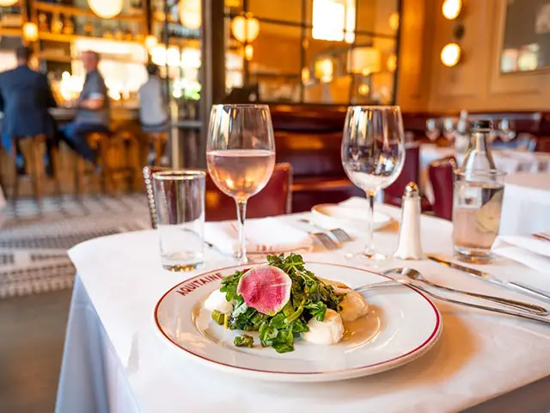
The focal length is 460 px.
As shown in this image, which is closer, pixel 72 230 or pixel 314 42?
pixel 72 230

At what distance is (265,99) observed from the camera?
6.84m

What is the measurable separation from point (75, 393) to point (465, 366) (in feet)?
1.95

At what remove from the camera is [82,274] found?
2.21ft

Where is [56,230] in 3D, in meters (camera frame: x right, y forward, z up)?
(-1.95, 4.07, -0.21)

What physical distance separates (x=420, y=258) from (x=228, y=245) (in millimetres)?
313

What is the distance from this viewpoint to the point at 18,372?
5.65 ft

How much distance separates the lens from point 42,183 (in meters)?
5.90

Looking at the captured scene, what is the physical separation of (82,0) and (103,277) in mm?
7803

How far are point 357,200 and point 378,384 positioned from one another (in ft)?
2.75

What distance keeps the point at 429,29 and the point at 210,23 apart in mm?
5477

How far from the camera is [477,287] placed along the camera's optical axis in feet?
2.00

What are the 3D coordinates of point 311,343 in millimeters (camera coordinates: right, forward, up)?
(33, 417, -125)

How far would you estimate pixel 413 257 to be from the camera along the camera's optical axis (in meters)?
0.74

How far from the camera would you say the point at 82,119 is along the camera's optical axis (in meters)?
5.55

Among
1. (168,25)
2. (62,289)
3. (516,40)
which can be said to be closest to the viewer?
(62,289)

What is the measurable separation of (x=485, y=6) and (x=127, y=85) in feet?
19.5

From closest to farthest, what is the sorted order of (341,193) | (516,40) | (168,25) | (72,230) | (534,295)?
(534,295)
(341,193)
(72,230)
(168,25)
(516,40)

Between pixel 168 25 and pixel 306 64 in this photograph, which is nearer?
pixel 168 25

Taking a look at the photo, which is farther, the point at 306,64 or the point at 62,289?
the point at 306,64

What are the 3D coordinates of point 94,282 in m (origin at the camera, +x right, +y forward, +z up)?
(-0.25, 0.63, -0.11)

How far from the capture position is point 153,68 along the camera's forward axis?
5801 millimetres

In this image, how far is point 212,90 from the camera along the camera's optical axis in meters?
4.29
